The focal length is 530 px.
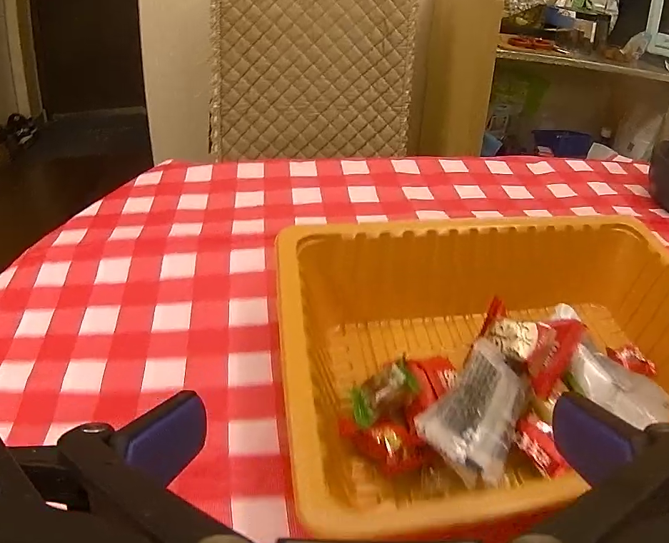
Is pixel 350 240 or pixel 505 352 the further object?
pixel 350 240

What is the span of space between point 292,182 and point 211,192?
8.1cm

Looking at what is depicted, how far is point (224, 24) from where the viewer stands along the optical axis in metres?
0.959

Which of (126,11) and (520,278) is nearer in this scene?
(520,278)

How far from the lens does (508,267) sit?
35.5 cm

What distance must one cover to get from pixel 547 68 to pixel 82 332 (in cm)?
133.6

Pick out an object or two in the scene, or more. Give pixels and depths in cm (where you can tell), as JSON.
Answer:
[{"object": "orange plastic tray", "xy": [316, 272]}, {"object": "grey-black packet", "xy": [470, 408], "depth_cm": 24.8}]

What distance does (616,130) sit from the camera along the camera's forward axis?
1.271m

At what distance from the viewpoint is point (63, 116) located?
2766 millimetres

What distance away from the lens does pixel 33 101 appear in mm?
2600

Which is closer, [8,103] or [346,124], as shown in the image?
[346,124]

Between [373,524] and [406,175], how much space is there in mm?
420

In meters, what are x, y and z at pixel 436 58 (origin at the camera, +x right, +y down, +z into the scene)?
(0.240, -0.516, 1.200)

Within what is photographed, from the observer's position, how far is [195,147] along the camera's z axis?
1.349 meters

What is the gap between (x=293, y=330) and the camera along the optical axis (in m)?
0.260

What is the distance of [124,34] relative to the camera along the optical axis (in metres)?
2.508

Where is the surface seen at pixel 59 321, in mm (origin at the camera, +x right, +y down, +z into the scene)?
(-200, 36, 349)

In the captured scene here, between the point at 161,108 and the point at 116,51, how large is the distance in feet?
5.492
